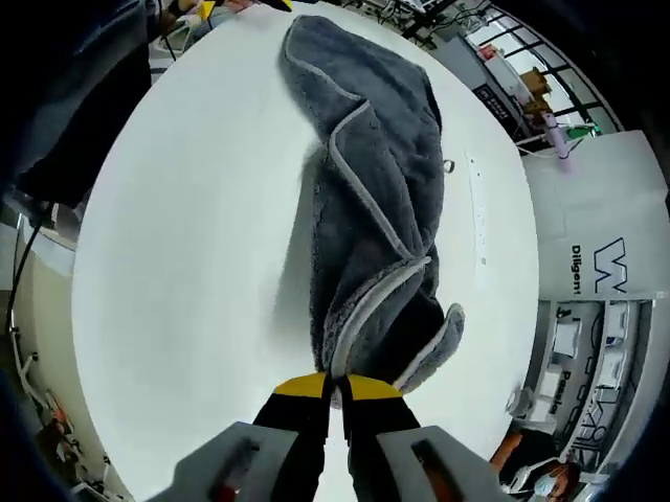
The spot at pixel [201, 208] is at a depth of 6.7 inches.
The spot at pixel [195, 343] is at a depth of 6.3 inches.
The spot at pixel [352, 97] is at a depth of 9.1 inches.
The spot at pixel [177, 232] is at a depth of 6.3 inches.
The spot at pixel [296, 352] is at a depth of 8.0 inches.
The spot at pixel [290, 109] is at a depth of 8.4 inches.
